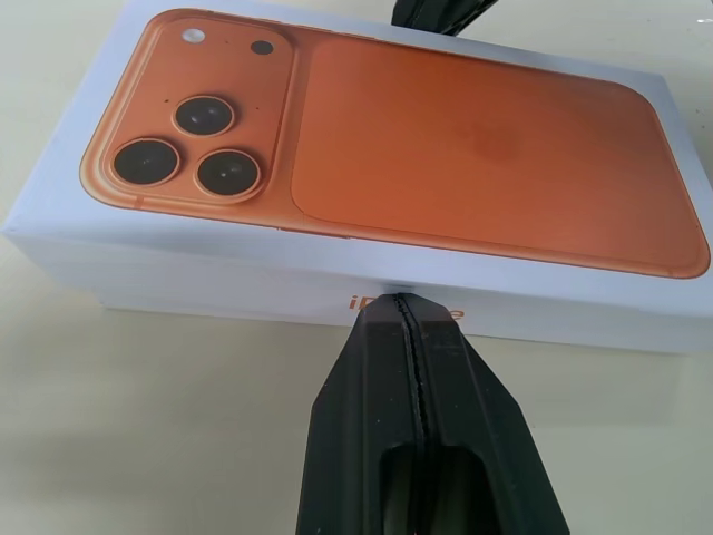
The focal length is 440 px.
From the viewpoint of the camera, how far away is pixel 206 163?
0.096 metres

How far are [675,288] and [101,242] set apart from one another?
12.4 cm

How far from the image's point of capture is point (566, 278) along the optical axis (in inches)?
3.72

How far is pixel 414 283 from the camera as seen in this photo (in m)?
0.090

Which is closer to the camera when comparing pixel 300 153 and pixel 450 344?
pixel 450 344

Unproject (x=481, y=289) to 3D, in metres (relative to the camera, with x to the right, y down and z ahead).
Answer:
(0.026, 0.004, 0.090)

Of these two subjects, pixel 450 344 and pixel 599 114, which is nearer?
pixel 450 344

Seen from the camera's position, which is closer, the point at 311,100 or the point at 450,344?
the point at 450,344

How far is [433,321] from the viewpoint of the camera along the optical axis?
0.076 m

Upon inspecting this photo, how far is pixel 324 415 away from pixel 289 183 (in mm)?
53

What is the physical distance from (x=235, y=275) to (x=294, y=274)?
1.4 centimetres

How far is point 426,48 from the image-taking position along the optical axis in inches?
4.91

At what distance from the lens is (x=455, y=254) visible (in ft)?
0.306

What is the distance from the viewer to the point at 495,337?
12.1 centimetres

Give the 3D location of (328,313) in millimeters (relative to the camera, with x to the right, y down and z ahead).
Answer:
(-7, 11, 112)

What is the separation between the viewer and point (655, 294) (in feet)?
0.316

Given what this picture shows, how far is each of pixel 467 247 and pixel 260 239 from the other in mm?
44

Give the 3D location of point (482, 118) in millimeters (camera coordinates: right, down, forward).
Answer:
(33, -40, 114)

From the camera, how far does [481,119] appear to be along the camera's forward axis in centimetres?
11.4

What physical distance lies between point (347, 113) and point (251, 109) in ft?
0.076
